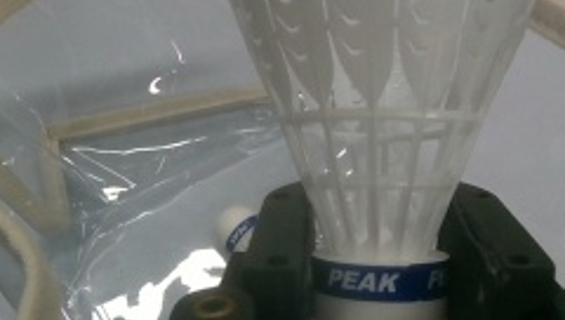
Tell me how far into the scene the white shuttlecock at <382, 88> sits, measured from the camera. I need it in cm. 7.6 cm or so.
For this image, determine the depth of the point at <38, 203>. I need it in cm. 24.6 cm from the camera.
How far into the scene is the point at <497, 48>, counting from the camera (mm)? Somewhere near 76 mm.
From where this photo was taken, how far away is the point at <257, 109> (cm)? That's 32.6 cm.
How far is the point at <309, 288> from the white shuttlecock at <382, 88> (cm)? Looks like 3.4 cm.
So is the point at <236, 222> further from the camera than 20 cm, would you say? yes
